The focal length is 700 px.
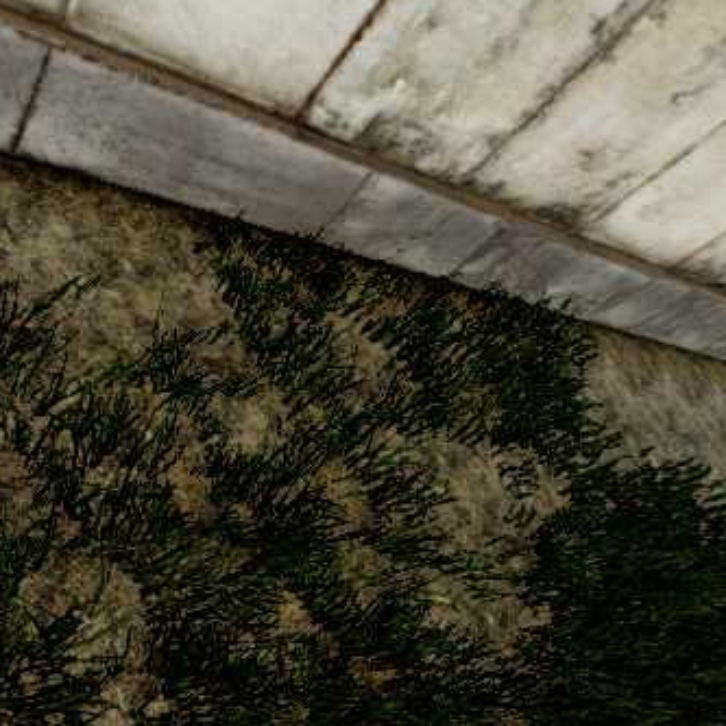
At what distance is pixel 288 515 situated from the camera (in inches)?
136

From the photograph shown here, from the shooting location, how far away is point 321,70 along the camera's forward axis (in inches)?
138

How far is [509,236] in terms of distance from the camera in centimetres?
506

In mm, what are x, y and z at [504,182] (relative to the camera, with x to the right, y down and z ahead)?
(825, -1083, 4606)

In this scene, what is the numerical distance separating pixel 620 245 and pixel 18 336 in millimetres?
4351

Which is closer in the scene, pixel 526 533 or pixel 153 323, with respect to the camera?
pixel 153 323

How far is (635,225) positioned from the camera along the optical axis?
5.43m

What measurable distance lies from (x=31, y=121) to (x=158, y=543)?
2.05 metres

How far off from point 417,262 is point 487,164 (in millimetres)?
849

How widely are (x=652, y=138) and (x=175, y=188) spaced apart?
2.87 meters

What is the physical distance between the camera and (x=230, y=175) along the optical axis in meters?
3.84

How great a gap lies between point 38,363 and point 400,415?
2179 millimetres

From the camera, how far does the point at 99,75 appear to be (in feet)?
10.2

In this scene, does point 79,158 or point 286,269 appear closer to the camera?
point 79,158

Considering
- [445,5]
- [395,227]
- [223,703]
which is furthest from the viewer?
[395,227]

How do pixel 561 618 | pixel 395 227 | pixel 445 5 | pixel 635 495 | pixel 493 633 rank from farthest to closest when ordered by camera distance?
pixel 635 495, pixel 395 227, pixel 561 618, pixel 493 633, pixel 445 5

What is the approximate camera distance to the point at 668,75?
13.8 ft

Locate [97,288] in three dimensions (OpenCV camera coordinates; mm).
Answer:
(-1357, -371, 3423)

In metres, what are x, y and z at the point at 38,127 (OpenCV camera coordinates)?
(-1.55, -1.11, 3.23)

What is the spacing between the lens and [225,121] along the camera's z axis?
353cm

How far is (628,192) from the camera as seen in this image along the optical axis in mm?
5065

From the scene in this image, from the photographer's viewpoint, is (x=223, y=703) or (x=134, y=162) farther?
(x=134, y=162)

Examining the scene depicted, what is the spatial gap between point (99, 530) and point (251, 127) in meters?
2.14
